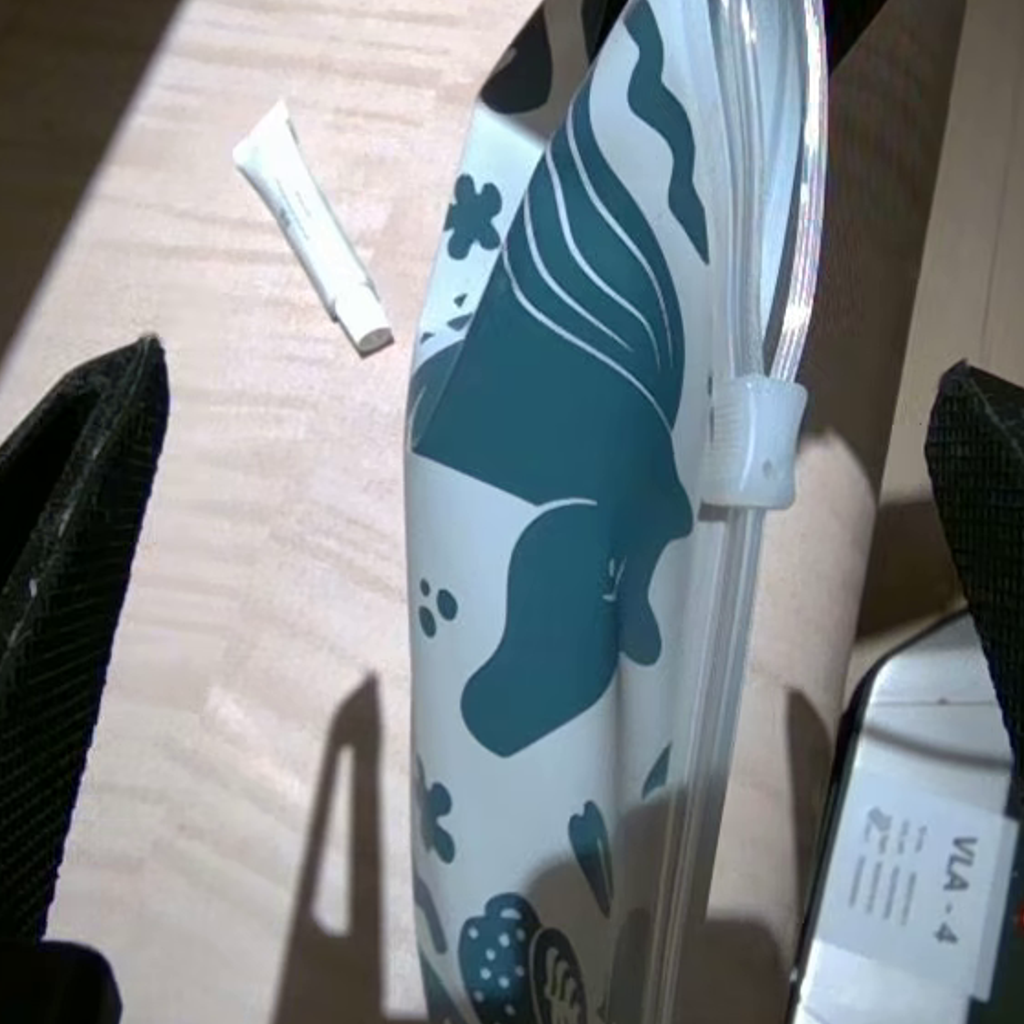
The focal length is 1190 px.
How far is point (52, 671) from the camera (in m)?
0.09
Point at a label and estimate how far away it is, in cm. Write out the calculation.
Position in the image: (920, 861)
Endpoints: (898, 967), (942, 797)
Apparent span = sqrt((942 - 898)**2 + (967 - 797)**2) = 176 px
True span ~ 10.1 cm
Distance = focal length * true span / apparent span = 1190 * 10.1 / 176 = 68.3 cm
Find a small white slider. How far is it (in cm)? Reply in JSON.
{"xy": [270, 160], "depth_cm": 31.0}
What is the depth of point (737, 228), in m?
0.12
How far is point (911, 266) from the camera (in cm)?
30.4
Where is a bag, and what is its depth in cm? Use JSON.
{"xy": [667, 361], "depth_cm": 13.0}
